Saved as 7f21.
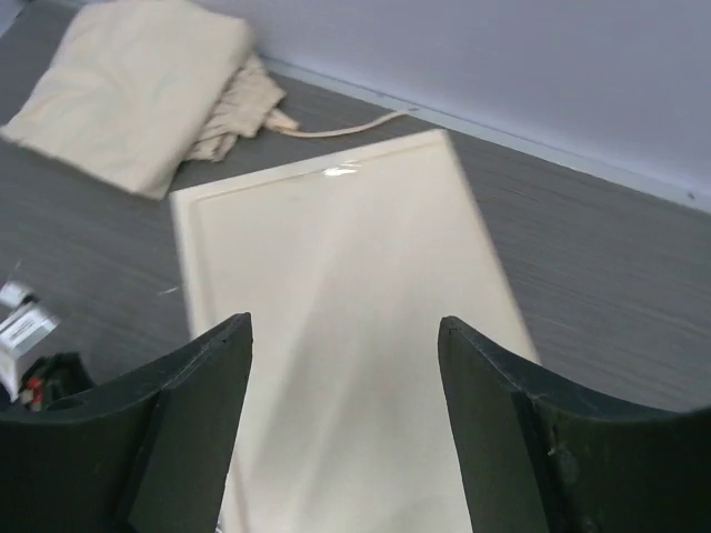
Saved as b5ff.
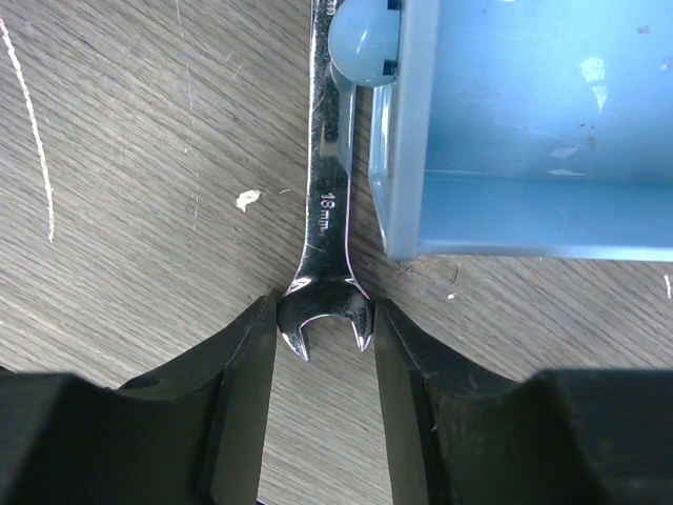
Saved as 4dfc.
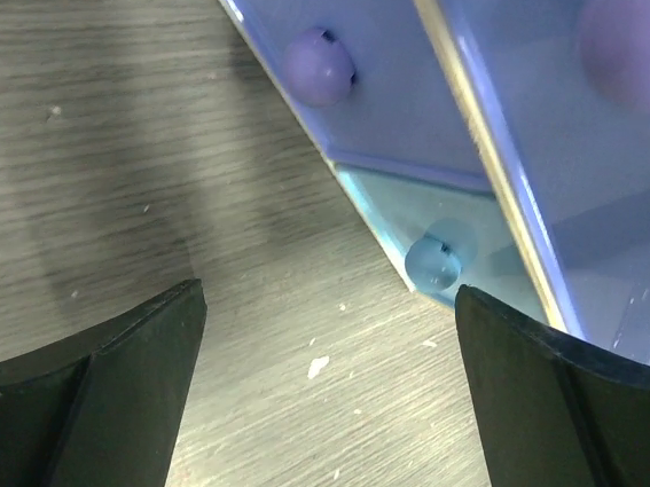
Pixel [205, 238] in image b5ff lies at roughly 14 cm from the camera.
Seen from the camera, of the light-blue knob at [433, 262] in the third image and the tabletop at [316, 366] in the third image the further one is the tabletop.
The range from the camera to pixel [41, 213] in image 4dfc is 13 cm.
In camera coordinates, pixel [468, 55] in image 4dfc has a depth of 8 cm.
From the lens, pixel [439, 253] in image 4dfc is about 15 cm away.
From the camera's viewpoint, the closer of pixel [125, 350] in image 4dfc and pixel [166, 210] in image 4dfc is pixel [125, 350] in image 4dfc.
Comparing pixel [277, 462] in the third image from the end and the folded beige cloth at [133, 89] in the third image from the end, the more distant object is the folded beige cloth at [133, 89] in the third image from the end.
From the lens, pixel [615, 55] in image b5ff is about 12 cm away.
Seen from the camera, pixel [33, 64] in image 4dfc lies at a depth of 12 cm.
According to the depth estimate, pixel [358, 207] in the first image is 26 cm from the camera.
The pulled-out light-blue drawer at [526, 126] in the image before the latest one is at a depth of 13 cm.
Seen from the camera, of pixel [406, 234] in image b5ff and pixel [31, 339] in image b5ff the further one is pixel [31, 339] in image b5ff.
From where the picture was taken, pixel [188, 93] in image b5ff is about 13 cm away.
